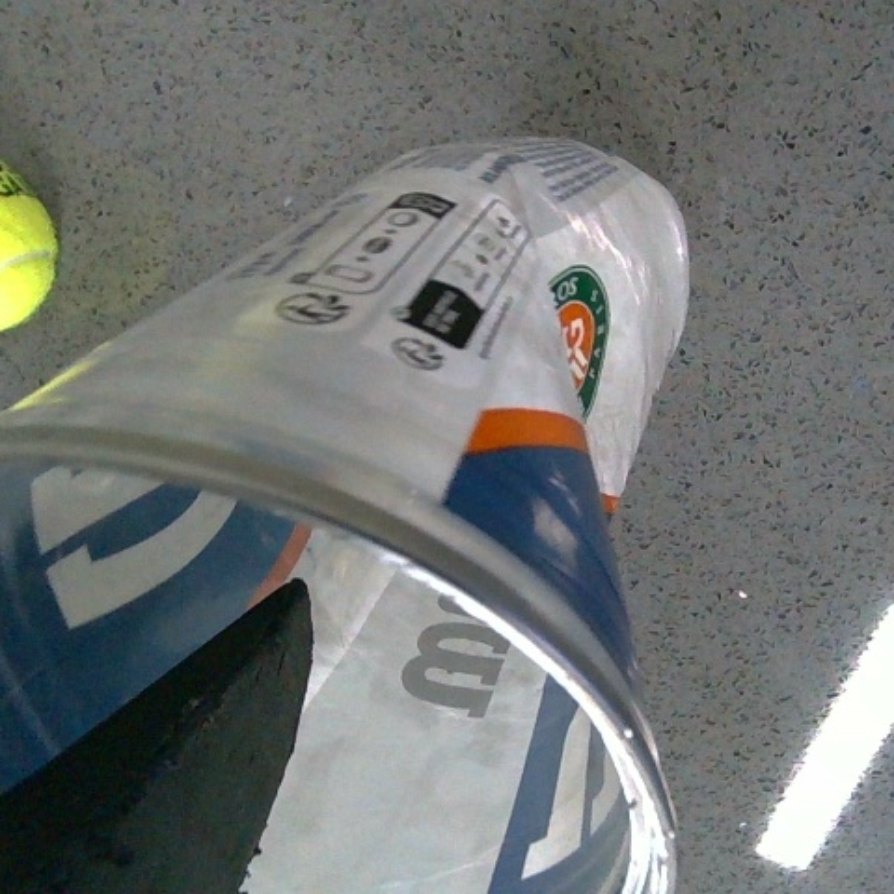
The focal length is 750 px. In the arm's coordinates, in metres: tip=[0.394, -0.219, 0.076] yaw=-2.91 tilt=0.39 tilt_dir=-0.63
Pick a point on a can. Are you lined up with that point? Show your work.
Can: pixel (412, 330)
Spot straight below the gripper: (685, 416)
Gap right in the picture ≈ -0.022 m
Gap up in the picture ≈ 0.039 m
Picture right, in the arm's axes = (cos(yaw), sin(yaw)) = (cos(-2.91), sin(-2.91)) = (-0.973, -0.230)
Picture up, in the arm's axes = (-sin(yaw), cos(yaw)) = (0.230, -0.973)
Move = gap right × picture right + gap up × picture up = -0.022 × (-0.973, -0.230) + 0.039 × (0.230, -0.973) = (0.030, -0.033) m
New position = tip + move = (0.394, -0.219) + (0.030, -0.033) = (0.424, -0.252) m
Length of the move = √(0.030² + (-0.033)²) = 0.045 m
Lined up (within 0.02 m)? 0.045 ≥ 0.02, so no
